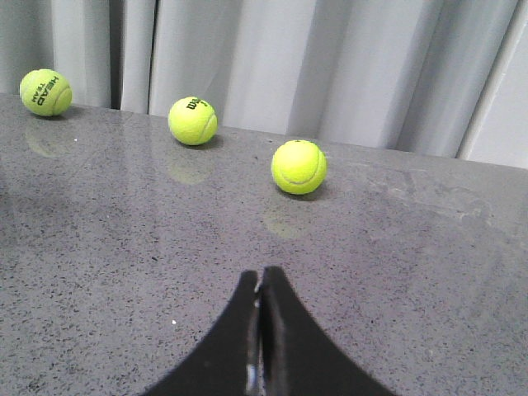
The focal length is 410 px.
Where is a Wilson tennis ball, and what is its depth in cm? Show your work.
Position in the image: (44, 88)
Edges: (45, 69), (45, 115)
Span in the image = 115 - 69 = 46 px
True span: about 6.4 cm
Distance = focal length * true span / span in the image = 410 * 6.4 / 46 = 57.0 cm
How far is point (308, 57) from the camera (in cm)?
62.5
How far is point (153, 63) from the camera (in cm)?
64.3
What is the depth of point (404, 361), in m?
0.298
